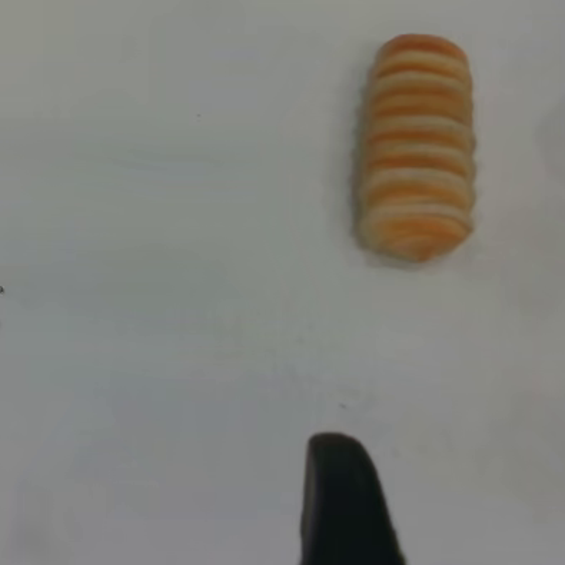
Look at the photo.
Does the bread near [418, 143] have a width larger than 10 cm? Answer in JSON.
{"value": false}
